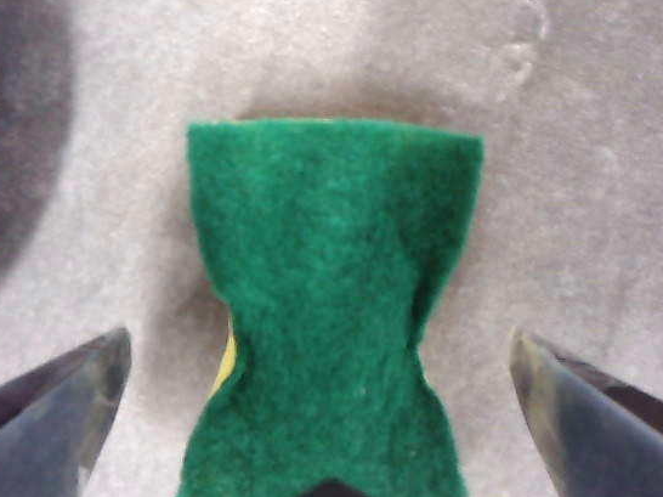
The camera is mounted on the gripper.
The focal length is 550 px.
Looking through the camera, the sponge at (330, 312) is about 12.2 centimetres away.
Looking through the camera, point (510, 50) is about 15.2 centimetres away.
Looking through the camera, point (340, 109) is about 15.2 centimetres away.
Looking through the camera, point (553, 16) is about 15.1 centimetres away.
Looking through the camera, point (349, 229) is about 11.8 centimetres away.
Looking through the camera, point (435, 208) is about 12.0 centimetres away.
